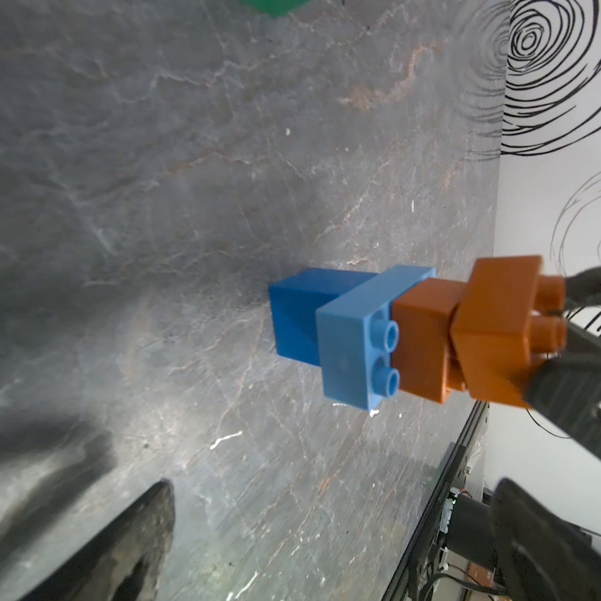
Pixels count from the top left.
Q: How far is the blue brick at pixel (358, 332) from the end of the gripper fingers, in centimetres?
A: 4.4 centimetres, roughly.
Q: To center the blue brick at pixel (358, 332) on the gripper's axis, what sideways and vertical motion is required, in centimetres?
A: It's 0.9 centimetres right and 3.4 centimetres up in the gripper's frame.
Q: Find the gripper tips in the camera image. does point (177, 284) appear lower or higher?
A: In the camera image, point (177, 284) appears higher than the gripper tips.
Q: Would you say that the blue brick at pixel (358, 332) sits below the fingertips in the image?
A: No.
